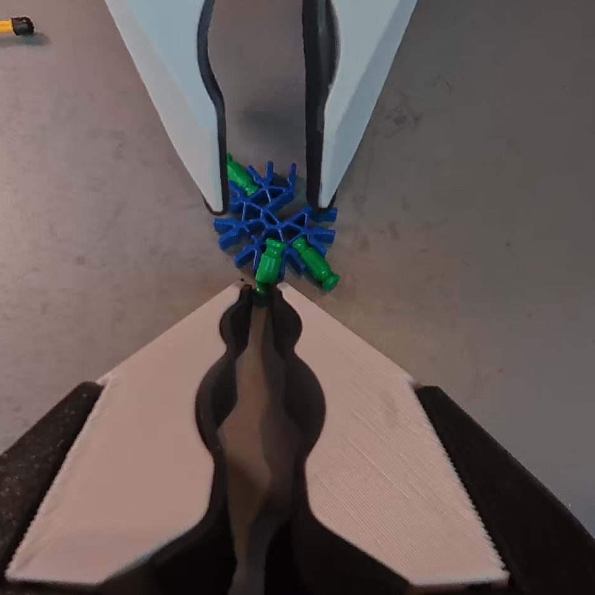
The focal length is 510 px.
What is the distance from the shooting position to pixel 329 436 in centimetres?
8.4

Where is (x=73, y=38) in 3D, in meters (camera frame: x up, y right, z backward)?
(0.091, -0.081, -0.187)

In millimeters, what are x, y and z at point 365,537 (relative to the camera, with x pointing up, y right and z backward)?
(-33, 9, -67)

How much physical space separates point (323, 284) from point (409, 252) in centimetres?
3.0

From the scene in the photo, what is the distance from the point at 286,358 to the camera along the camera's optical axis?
12.7 cm

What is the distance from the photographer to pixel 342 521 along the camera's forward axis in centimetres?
6.9

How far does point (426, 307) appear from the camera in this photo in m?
0.158

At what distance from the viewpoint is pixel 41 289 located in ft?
0.504

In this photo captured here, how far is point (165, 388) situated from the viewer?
93 millimetres

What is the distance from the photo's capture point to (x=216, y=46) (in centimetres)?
18.8

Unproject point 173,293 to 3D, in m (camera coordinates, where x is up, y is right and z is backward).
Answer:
(0.000, -0.039, -0.156)

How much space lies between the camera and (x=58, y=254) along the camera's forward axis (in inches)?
6.22

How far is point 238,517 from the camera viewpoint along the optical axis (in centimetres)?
13.4
